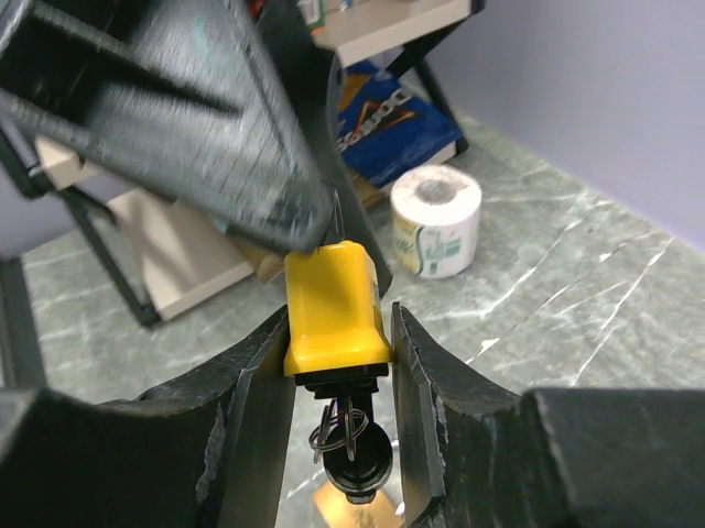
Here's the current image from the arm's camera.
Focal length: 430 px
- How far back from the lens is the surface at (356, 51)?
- 0.441 m.
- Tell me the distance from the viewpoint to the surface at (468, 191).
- 0.479 m.
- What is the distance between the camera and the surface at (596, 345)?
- 0.452 m.
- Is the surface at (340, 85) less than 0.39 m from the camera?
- Yes.
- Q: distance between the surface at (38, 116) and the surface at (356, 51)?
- 0.394 m.
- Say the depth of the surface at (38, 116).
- 0.099 m.
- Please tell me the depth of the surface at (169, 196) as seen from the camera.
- 0.097 m.
